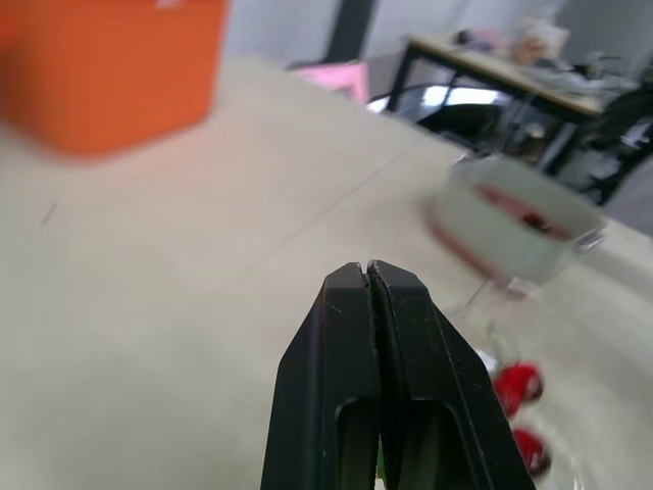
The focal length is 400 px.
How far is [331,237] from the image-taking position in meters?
0.400

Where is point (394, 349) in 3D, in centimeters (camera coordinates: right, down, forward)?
(1.0, 1.7, 6.4)

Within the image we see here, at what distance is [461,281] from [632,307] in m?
0.215

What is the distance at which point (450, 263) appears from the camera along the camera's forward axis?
1.371ft

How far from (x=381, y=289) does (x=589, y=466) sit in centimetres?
29.3

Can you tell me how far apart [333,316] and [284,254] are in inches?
11.50

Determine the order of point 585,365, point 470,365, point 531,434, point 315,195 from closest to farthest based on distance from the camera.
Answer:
point 470,365 < point 531,434 < point 585,365 < point 315,195

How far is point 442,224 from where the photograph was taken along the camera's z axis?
1.457 feet

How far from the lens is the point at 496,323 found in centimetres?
35.9

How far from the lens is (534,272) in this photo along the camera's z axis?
1.330ft

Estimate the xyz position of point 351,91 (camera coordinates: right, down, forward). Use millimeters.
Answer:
(59, -417, 1099)

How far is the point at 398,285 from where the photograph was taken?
75 mm

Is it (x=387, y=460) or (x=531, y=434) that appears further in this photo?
(x=531, y=434)

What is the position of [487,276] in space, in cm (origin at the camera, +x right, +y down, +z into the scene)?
(16.3, 3.3, 41.5)

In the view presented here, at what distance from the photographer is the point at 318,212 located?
1.411ft

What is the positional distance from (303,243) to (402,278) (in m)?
0.304

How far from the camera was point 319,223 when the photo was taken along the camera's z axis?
1.361 ft

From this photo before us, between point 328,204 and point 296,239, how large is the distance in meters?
0.081

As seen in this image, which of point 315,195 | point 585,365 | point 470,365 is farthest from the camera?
point 315,195

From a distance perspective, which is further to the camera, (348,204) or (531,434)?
(348,204)

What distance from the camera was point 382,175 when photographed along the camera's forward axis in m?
0.539

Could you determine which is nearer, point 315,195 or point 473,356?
point 473,356

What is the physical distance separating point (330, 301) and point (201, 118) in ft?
1.676
